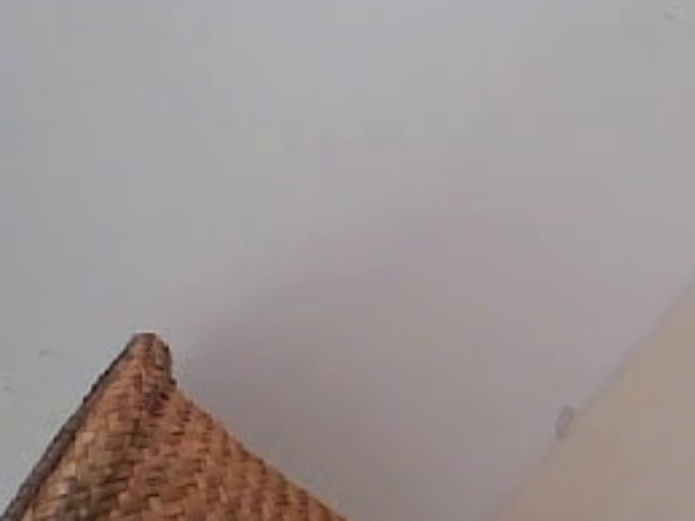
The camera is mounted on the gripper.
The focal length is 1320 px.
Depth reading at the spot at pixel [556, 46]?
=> about 25.8 inches
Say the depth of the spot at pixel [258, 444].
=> about 30.0 inches
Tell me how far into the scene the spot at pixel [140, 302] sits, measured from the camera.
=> about 28.8 inches
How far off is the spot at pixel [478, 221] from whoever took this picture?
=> about 27.4 inches
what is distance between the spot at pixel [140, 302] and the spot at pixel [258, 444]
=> about 4.2 inches
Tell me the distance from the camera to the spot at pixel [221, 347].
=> about 29.1 inches
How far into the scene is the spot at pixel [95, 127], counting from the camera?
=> about 27.2 inches
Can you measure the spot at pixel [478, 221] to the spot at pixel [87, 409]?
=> about 8.8 inches
